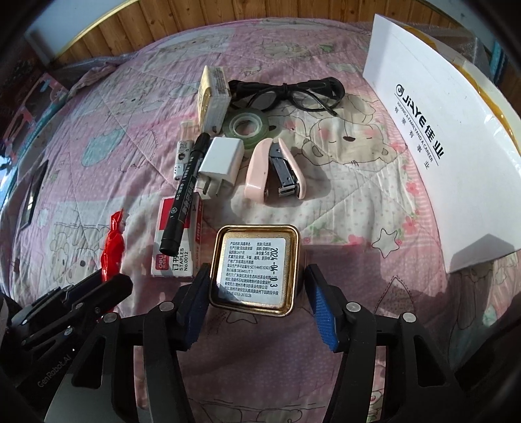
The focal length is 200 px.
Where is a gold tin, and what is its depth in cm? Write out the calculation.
Location: (257, 278)
Endpoints: (251, 313), (262, 224)
Size in pixels = √((262 − 251)² + (313 − 224)²) = 90 px
Actual size ≈ 4.7 cm
Depth = focal length × actual size / size in pixels = 200 × 4.7 / 90 = 10.4 cm
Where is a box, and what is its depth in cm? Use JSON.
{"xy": [185, 265], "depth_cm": 13.8}
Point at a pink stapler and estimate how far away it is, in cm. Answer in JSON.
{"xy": [268, 152], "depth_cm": 16.3}
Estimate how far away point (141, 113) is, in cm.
24.9
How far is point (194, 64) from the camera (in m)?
0.293
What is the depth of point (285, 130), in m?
0.195
